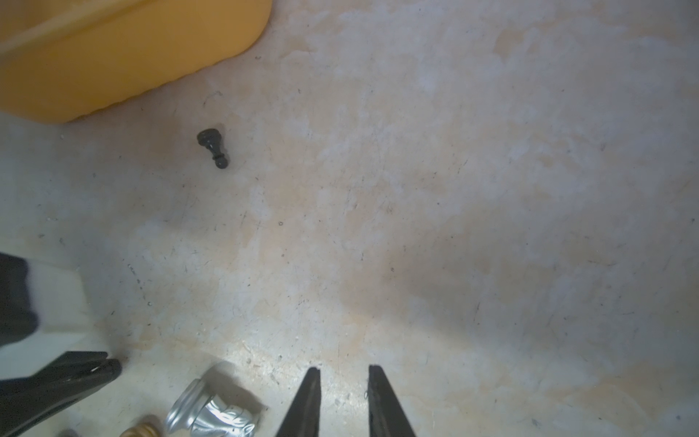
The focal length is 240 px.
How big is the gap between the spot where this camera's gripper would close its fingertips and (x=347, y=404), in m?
0.081

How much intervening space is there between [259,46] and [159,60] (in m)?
0.064

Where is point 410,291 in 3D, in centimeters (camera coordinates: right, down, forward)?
(4.1, 3.7, 15.4)

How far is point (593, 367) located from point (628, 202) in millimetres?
90

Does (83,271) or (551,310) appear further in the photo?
(83,271)

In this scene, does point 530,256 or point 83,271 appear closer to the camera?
point 530,256

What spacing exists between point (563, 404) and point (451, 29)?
222mm

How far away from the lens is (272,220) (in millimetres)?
169

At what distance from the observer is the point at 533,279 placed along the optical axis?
14.5cm

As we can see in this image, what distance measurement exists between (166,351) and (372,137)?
7.95 inches

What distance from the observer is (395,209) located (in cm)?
15.8

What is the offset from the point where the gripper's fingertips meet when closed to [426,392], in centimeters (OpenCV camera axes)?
(4.9, 4.3, 5.5)

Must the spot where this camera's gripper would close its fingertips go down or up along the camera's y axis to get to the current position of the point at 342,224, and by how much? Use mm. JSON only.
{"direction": "up", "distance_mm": 53}

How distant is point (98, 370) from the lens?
0.528ft

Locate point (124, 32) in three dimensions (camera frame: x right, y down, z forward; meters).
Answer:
(-0.118, -0.097, 0.131)

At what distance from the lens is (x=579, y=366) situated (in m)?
0.139

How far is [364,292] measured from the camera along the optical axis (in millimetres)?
158

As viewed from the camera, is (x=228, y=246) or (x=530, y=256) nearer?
(x=530, y=256)

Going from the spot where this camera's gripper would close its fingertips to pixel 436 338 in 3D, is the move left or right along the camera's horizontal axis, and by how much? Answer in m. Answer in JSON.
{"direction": "right", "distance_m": 0.055}

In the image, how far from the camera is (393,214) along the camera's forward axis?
158 mm

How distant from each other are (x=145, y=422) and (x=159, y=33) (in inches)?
9.34

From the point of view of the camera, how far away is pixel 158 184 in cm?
18.3

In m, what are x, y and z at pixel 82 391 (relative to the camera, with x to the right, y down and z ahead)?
(-0.158, 0.091, 0.146)

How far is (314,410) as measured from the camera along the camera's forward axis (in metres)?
0.073

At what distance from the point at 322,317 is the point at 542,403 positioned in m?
0.137
